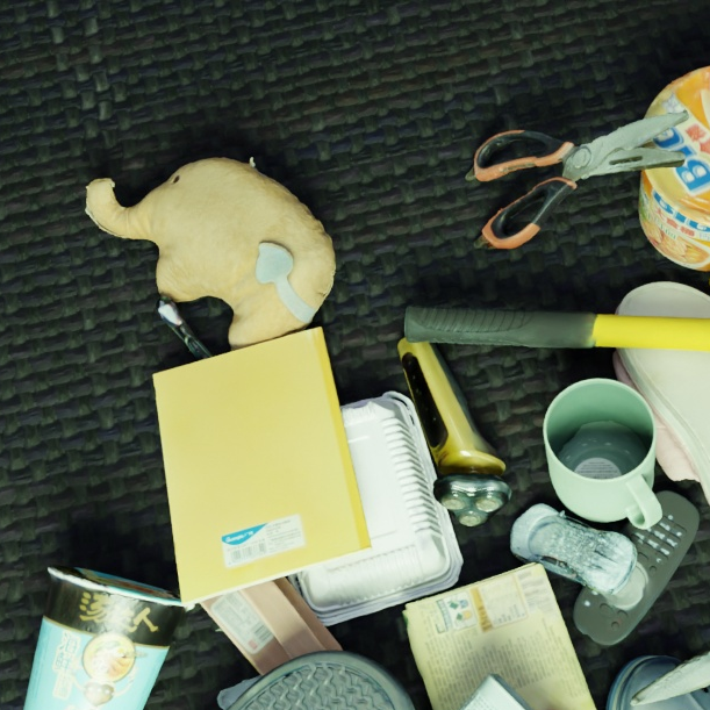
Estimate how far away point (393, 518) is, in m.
0.818
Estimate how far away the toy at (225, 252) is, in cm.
90.2
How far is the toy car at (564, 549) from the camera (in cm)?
83.5
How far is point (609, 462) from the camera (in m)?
0.777
